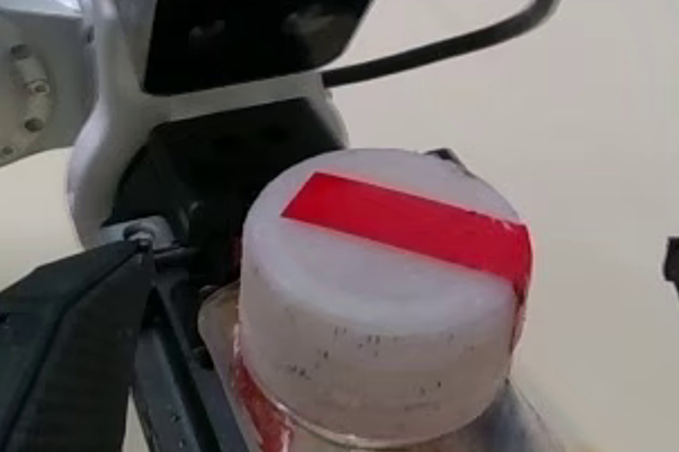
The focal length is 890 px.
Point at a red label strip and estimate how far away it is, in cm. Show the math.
Location: (405, 221)
Opposite edges: (303, 183), (529, 267)
Size in the image = sqrt((529 - 303)^2 + (267 - 183)^2) = 241 px
True size ≈ 3.3 cm
Distance = focal length * true size / size in the image = 890 * 3.3 / 241 = 12.2 cm
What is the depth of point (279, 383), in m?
0.116
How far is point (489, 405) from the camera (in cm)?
12.4
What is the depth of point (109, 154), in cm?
18.6
